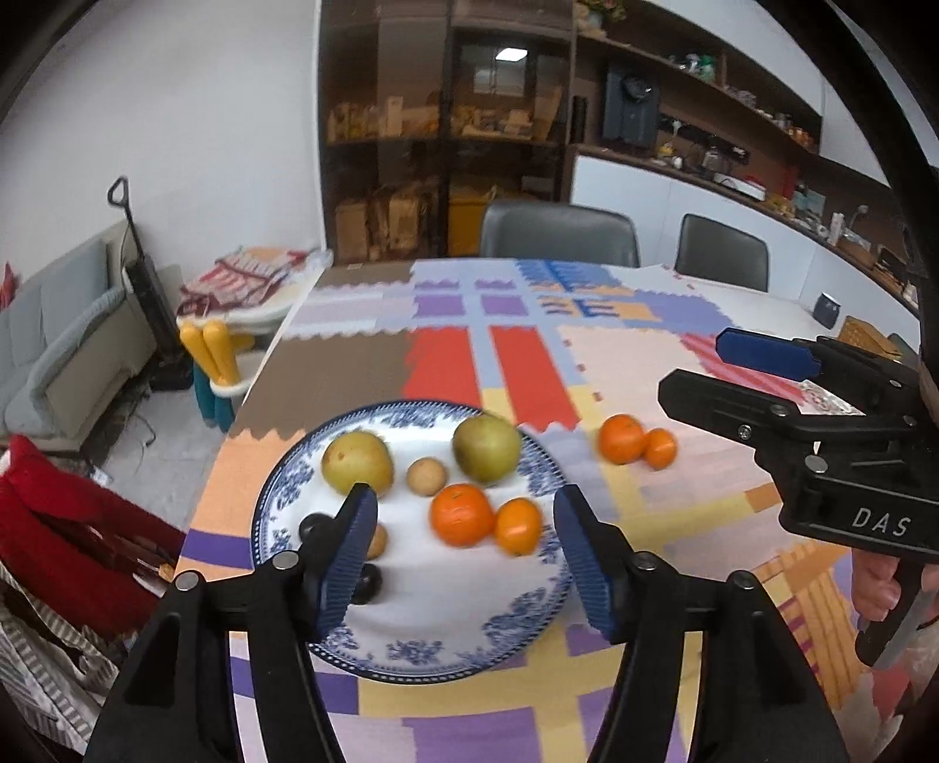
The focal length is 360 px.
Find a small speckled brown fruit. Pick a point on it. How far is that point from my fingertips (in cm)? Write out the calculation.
Where the fingertips would meet: at (464, 493), depth ≈ 13.1 cm
Small speckled brown fruit: at (425, 475), depth ≈ 23.4 cm
Ahead = object depth - fingertip depth = 23.4 - 13.1 = 10.3 cm
Right of the fingertips ≈ -2.6 cm
Down from the fingertips ≈ 1.6 cm
Total distance = √(ahead² + right² + down²) = √(10.3² + (-2.6)² + 1.6²) = 10.7 cm
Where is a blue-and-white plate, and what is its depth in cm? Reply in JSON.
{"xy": [448, 613], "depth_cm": 18.0}
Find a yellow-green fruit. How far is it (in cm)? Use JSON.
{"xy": [357, 456], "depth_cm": 21.5}
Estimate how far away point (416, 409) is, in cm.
29.8
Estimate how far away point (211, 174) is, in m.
1.06
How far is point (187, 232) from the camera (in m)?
1.20
